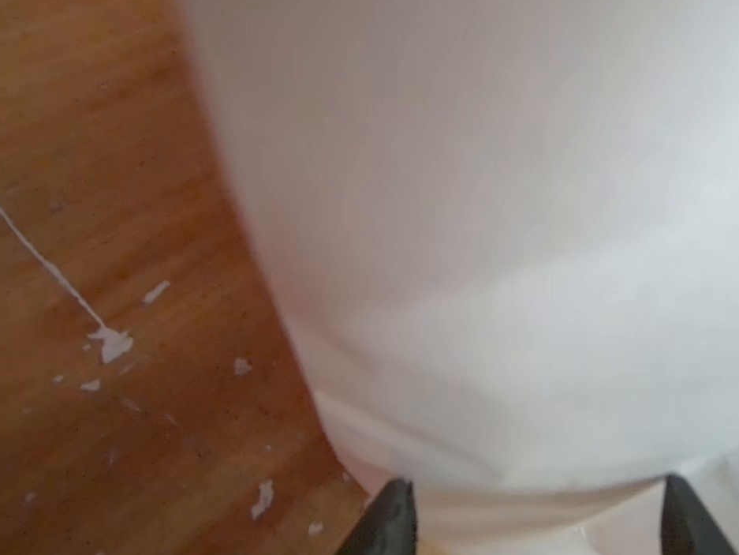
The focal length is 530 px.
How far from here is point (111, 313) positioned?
237mm

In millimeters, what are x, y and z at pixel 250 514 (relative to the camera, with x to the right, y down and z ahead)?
(-35, 73, 211)

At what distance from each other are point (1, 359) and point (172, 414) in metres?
0.06

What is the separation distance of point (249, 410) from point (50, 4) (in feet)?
0.68

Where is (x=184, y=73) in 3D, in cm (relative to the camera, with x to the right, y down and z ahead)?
(-8.3, -9.2, 27.9)

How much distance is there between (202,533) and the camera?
21.0 cm

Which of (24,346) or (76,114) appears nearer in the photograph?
(24,346)

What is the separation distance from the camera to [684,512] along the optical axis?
75 mm

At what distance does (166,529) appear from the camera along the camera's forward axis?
0.693 ft

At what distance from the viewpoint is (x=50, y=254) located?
246 millimetres

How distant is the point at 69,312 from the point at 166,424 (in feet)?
0.18

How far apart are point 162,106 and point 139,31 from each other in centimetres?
4.4

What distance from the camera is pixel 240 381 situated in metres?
0.23

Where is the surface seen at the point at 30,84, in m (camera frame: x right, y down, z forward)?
(-0.139, -0.081, 0.274)

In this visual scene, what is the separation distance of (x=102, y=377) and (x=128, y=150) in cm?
9.0

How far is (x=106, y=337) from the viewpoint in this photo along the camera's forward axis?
0.23 metres

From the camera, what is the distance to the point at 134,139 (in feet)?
0.87

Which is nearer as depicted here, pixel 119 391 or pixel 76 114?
pixel 119 391

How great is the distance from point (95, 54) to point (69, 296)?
11.1 centimetres

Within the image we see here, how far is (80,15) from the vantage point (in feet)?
0.95
